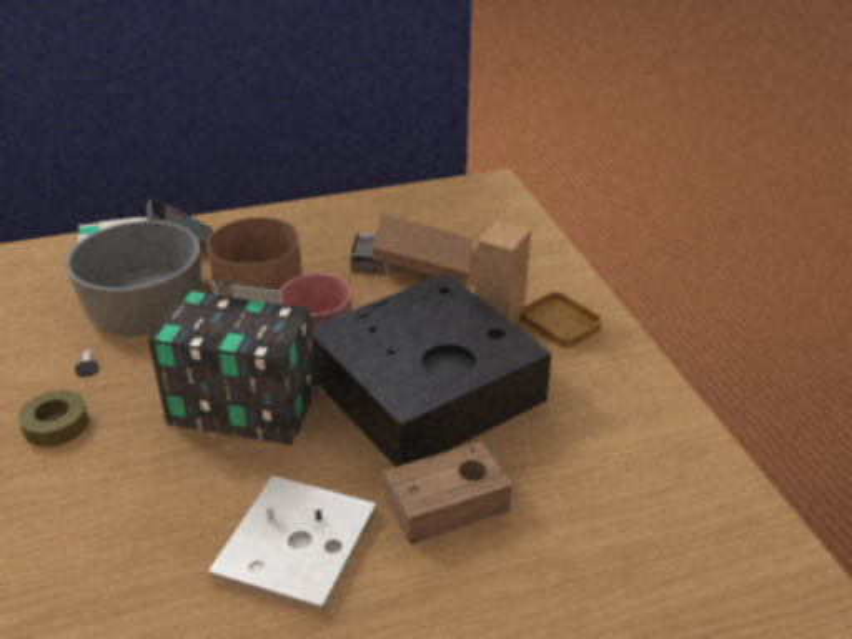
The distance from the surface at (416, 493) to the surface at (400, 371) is 13 cm.
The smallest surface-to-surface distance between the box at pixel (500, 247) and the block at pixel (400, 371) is 2 cm.
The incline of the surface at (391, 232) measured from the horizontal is 16°.
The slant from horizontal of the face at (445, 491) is 0°.
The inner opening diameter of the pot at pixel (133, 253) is 13 cm.
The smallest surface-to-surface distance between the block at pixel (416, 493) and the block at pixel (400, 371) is 2 cm.
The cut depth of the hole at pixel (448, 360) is 1 cm.
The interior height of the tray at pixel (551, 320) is 1 cm.
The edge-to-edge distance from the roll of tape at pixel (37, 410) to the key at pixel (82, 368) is 4 cm.
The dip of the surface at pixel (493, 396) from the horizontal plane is 90°.
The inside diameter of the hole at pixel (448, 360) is 5 cm.
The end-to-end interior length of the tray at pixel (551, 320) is 7 cm.
